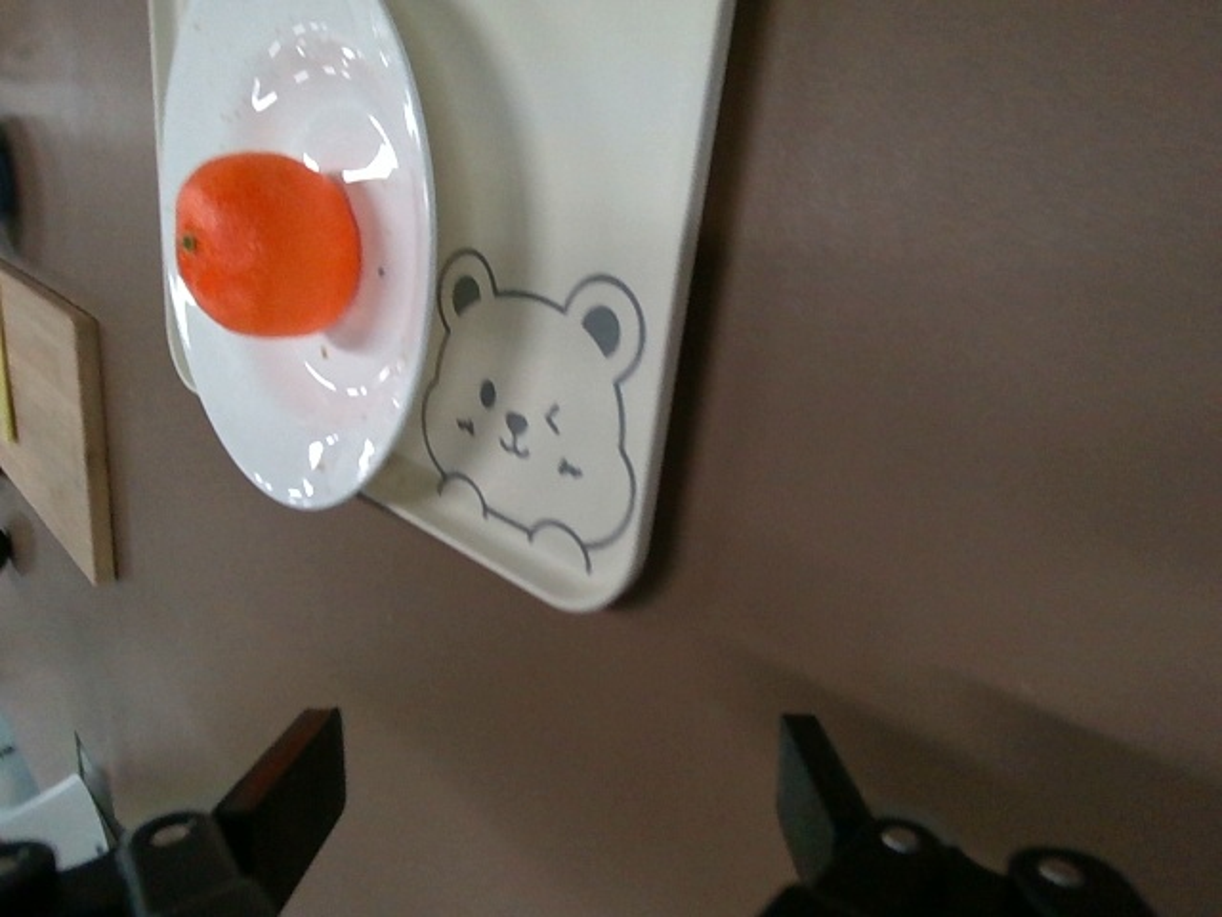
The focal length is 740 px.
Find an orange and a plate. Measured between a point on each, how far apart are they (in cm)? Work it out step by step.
Orange: at (270, 239), depth: about 28.3 cm
Plate: at (308, 81), depth: about 32.3 cm
Gap in the image plane: about 8.3 cm
Depth gap = 32.3 - 28.3 = 4.0 cm
Distance = sqrt(gap in the image plane^2 + depth gap^2) = sqrt(8.3^2 + 4.0^2) = 9.2 cm
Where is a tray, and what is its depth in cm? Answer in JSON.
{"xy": [569, 113], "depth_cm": 23.4}
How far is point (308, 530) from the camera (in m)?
0.392
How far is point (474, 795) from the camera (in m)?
0.326
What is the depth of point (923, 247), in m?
0.170
